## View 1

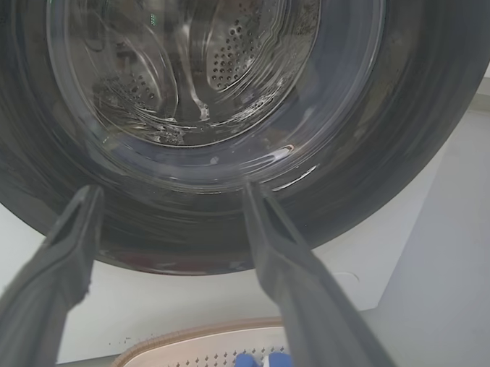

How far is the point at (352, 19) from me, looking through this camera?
Looks like 35.8 cm.
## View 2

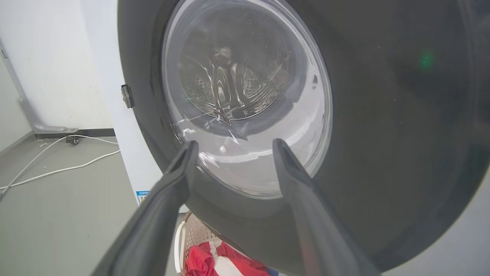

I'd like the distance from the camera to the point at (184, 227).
Its depth is about 46.1 cm.
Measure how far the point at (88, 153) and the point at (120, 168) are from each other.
The distance is about 24.6 cm.
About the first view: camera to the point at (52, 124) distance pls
Maybe 29.9 cm.
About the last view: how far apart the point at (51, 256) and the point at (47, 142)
Around 75.2 cm.
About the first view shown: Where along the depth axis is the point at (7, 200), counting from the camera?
The camera is 29.8 cm from the point at (7, 200).
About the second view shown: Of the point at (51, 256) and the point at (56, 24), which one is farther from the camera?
The point at (56, 24) is deeper.
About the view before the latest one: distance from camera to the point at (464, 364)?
Approximately 61.7 cm.
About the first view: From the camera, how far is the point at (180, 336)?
It's about 43.8 cm away.
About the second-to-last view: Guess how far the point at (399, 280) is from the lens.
I'd say 75.2 cm.
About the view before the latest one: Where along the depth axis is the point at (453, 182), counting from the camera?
The point at (453, 182) sits about 107.5 cm away.
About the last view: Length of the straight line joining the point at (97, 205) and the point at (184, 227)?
It's about 44.1 cm.
